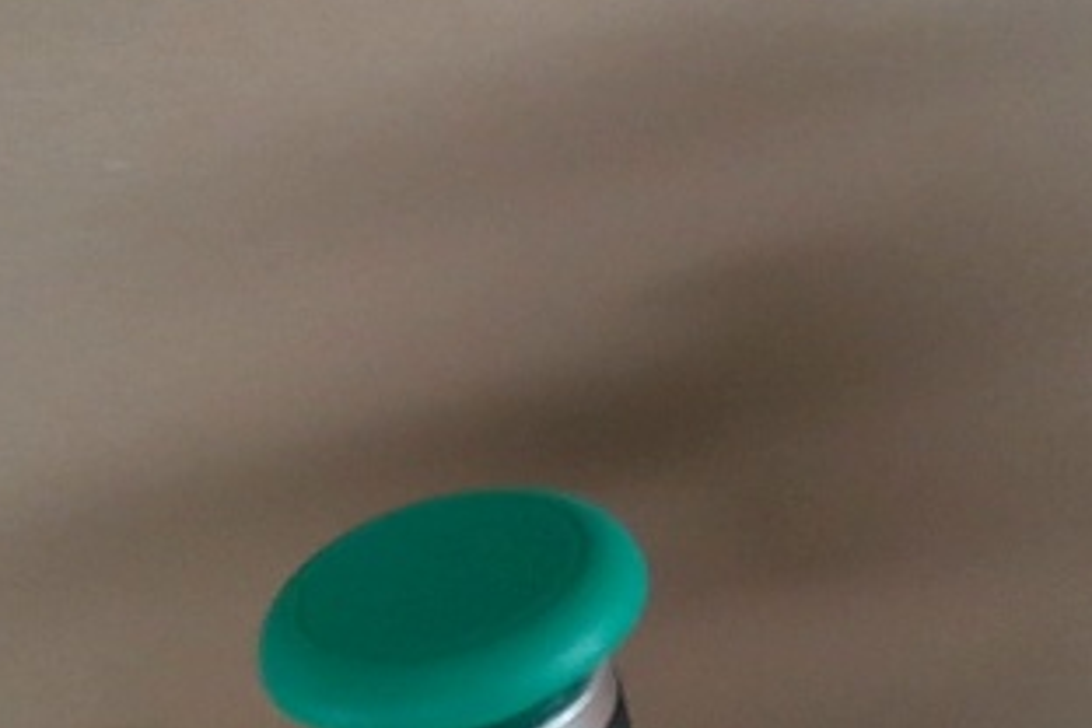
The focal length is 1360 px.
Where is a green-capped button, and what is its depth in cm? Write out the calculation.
Position in the image: (456, 621)
Endpoints: (274, 703), (635, 542)
Apparent span = √((635 - 274)² + (703 - 542)²) = 395 px
True span ≈ 3.8 cm
Depth = focal length · true span / apparent span = 1360 · 3.8 / 395 = 13.1 cm
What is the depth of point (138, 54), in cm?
34.0
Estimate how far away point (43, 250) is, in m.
0.36
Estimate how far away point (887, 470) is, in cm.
35.3
